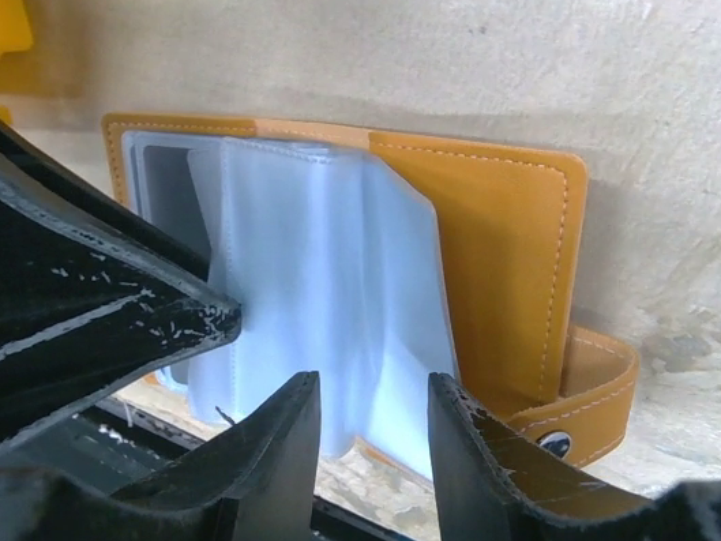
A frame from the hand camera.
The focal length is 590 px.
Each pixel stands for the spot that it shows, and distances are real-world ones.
Q: What's the spatial distance between the spot at column 338, row 292 and the spot at column 551, row 393?
A: That's roughly 6.4 cm.
Q: Are the camera and the spot at column 280, row 235 less than 8.7 cm apart?
A: no
Q: From where this photo was taken, how far away is the spot at column 338, row 292?
A: It's 17.0 cm away.
